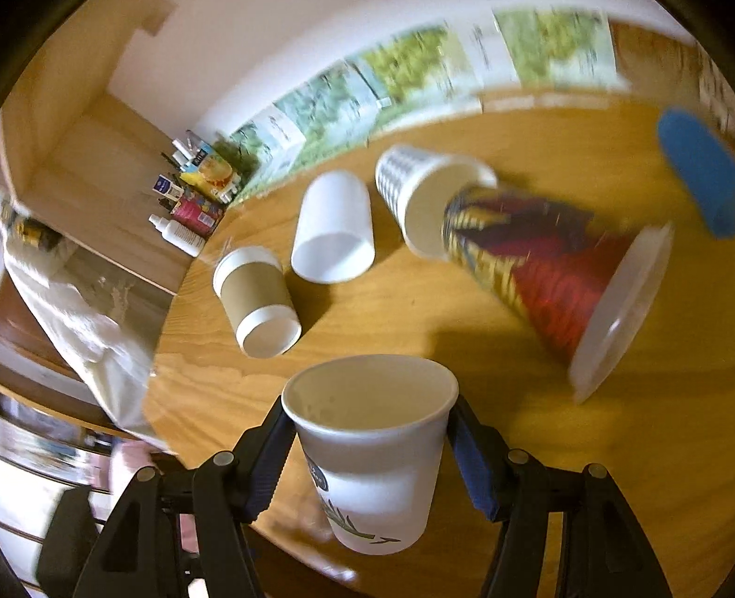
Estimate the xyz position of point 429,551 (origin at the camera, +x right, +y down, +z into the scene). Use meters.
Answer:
(0.036, 0.145, 0.117)

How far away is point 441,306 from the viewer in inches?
7.34

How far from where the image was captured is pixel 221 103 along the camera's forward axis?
15.17 inches

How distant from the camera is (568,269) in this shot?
84 mm

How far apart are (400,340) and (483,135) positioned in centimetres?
22.0

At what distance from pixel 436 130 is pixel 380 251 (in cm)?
17.2

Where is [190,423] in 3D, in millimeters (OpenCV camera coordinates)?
(-228, 153, 292)

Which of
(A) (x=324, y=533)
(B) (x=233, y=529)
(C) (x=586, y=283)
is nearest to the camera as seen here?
(B) (x=233, y=529)

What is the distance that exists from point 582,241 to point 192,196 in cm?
59.4

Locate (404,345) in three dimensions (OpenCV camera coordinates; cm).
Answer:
(2.4, 3.1, 18.8)

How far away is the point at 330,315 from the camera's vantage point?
23.5 centimetres

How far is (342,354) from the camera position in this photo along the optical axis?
0.212 m

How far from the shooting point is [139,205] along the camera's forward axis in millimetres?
414

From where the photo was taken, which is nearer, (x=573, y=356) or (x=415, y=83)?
(x=573, y=356)

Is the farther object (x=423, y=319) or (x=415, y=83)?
(x=415, y=83)

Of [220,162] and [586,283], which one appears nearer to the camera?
[586,283]

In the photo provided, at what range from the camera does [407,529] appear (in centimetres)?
9.2

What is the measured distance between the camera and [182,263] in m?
0.508

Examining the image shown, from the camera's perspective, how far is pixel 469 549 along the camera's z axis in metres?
0.107

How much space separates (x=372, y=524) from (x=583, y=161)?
0.930ft

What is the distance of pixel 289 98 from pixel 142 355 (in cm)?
58.9

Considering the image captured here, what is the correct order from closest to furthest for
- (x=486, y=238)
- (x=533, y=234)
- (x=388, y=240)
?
(x=533, y=234)
(x=486, y=238)
(x=388, y=240)

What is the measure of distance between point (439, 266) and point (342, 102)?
35.1 cm
